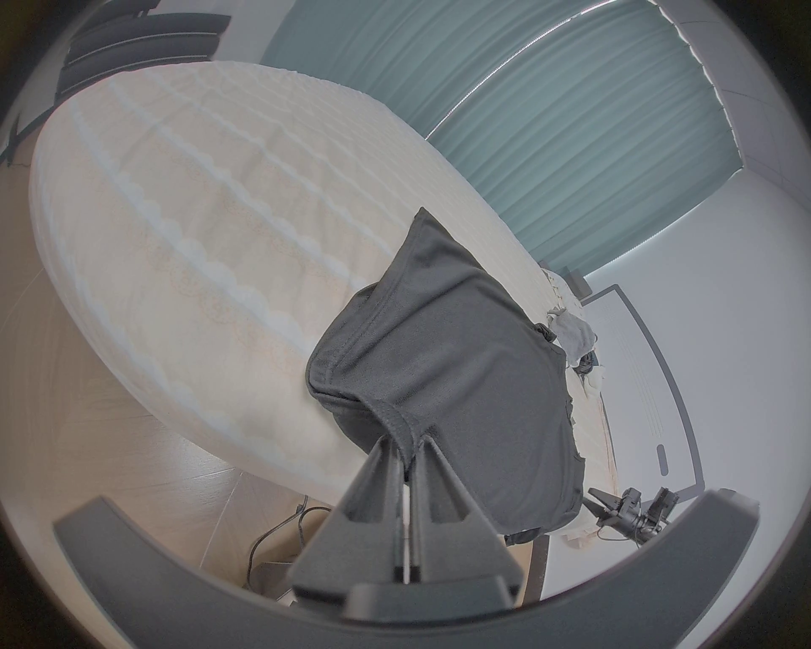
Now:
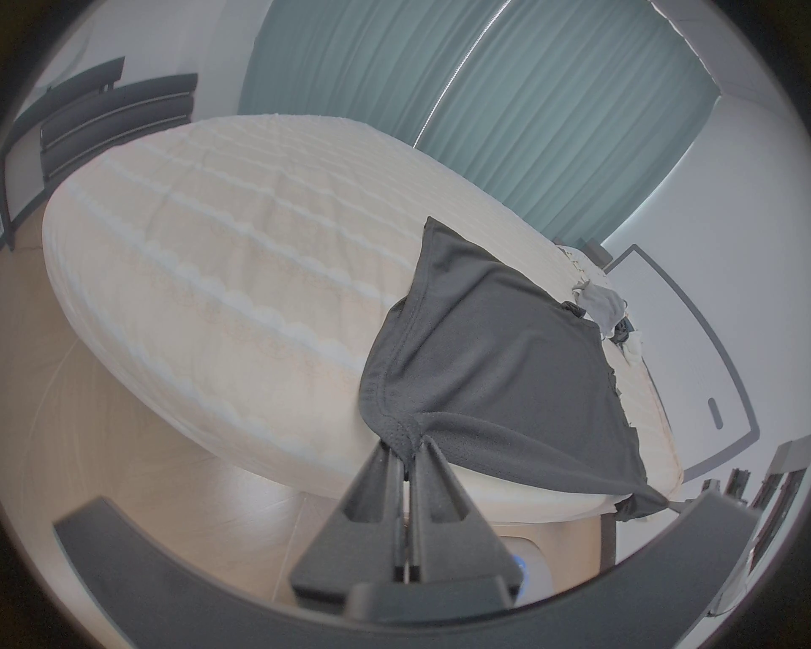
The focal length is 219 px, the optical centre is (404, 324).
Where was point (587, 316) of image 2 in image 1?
[556, 342]
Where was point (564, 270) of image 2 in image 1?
[544, 293]
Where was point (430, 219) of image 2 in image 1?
[422, 210]
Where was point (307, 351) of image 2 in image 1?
[253, 320]
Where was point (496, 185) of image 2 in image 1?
[497, 196]
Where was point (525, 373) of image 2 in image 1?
[485, 387]
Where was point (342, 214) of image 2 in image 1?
[331, 182]
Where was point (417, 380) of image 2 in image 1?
[369, 375]
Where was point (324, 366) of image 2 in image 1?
[268, 340]
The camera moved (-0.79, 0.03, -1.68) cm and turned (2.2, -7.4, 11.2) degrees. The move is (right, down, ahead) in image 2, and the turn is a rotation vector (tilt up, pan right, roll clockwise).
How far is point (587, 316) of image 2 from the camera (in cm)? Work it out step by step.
Match in image 1: (556, 342)
Lens distortion: too large to triangulate
Depth by eye: about 57.9 cm
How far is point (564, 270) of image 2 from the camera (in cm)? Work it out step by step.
Match in image 1: (544, 293)
Lens distortion: too large to triangulate
Depth by eye: about 89.7 cm
